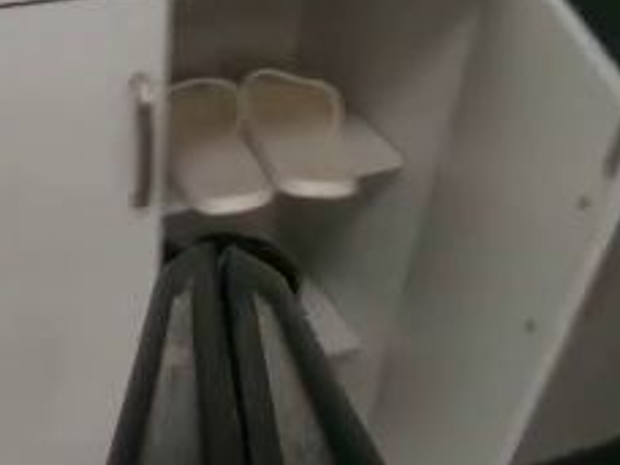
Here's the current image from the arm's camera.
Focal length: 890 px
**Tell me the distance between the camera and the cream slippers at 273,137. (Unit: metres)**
0.709 m.

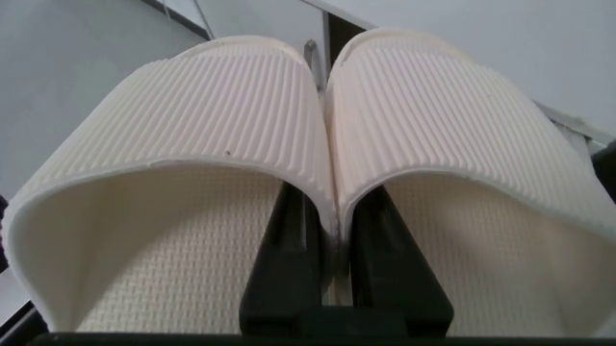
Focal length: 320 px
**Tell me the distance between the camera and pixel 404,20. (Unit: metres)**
0.367 m.

